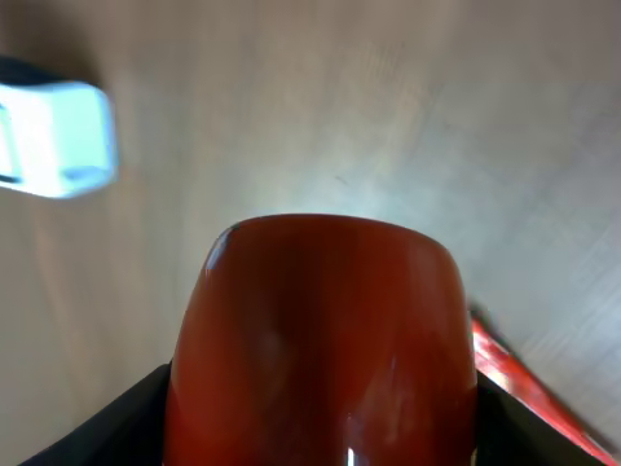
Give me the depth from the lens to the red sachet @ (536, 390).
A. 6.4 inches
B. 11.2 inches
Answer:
B.
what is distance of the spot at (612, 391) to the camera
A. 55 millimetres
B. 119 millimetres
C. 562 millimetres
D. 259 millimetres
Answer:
D.
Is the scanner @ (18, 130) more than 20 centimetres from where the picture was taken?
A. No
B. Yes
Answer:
B.
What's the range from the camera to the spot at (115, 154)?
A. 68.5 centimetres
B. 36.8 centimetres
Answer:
B.
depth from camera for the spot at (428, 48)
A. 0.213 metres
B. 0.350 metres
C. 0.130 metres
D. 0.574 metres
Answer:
A.
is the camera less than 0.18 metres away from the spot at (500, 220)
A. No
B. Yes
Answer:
A.
